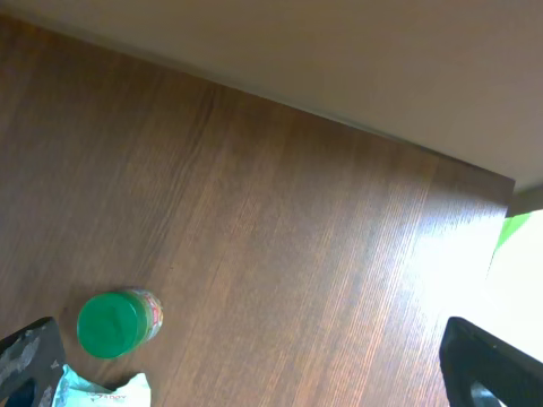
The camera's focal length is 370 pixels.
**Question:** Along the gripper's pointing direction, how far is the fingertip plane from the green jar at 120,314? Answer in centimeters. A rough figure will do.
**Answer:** Roughly 22 cm ahead of the tips.

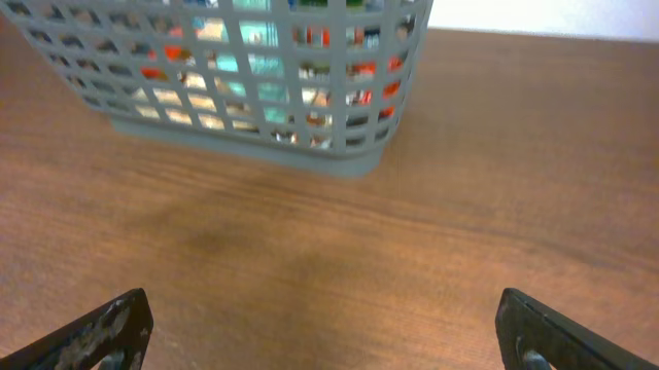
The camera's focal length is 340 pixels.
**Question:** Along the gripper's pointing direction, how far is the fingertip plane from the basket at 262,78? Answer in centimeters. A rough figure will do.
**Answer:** Roughly 18 cm ahead of the tips.

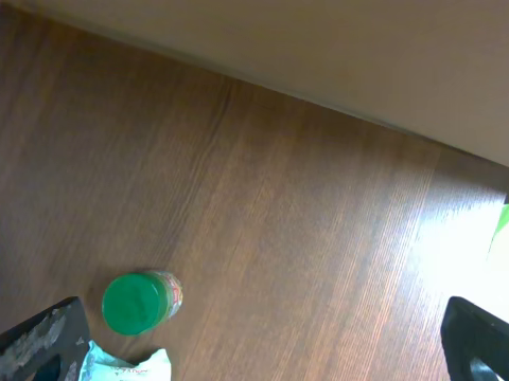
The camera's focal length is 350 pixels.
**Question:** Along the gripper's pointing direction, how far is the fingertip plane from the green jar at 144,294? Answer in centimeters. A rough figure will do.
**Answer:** Roughly 22 cm ahead of the tips.

